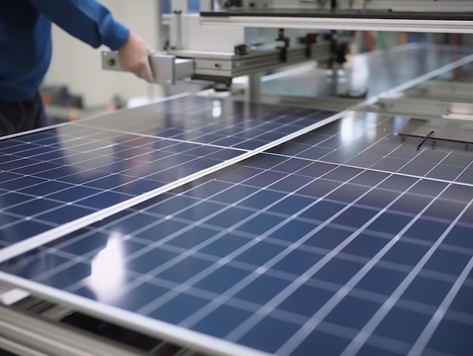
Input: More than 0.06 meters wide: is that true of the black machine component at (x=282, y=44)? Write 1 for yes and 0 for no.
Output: 0
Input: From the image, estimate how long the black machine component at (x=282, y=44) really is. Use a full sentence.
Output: End to end, the black machine component at (x=282, y=44) spans about 0.11 meters.
